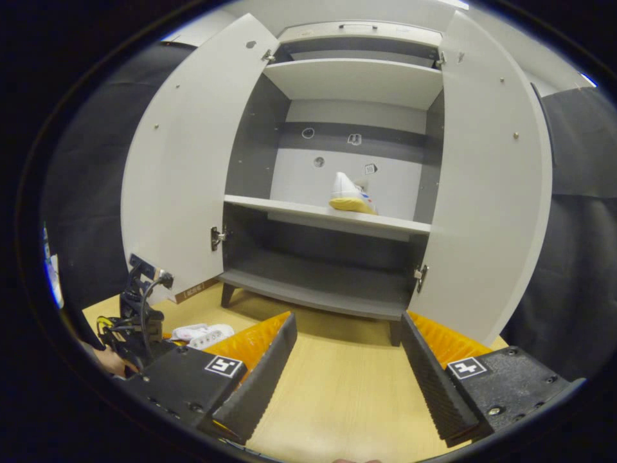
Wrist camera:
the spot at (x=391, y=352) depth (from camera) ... 36.3 centimeters
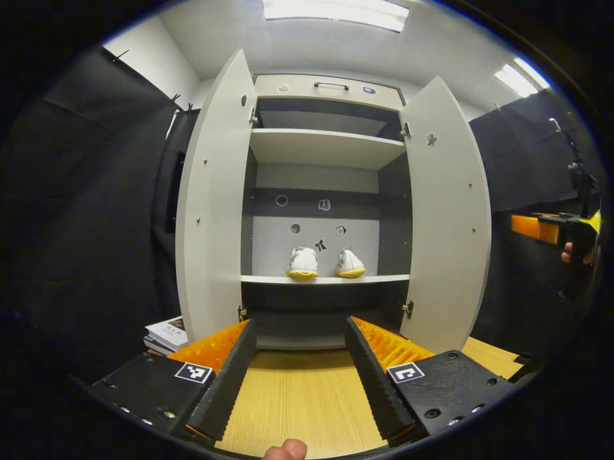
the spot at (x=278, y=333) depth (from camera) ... 48.9 centimeters
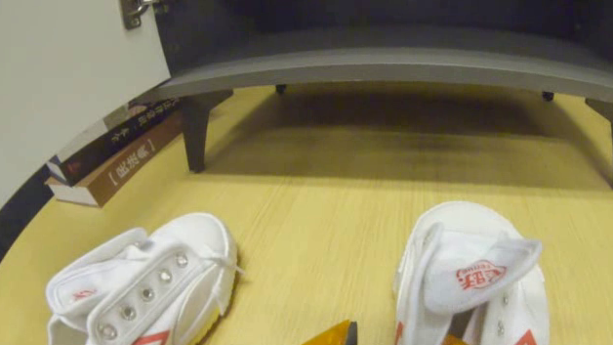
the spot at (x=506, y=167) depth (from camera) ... 25.9 centimeters
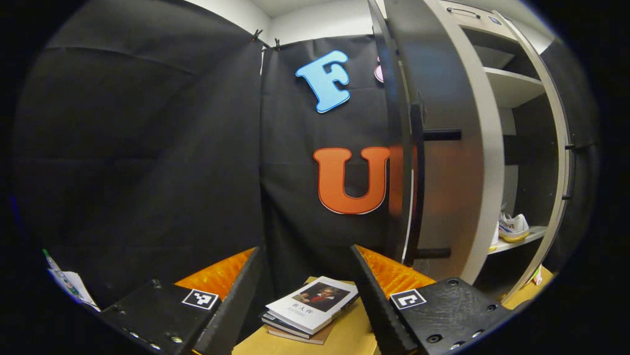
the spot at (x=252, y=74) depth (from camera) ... 77.7 centimeters
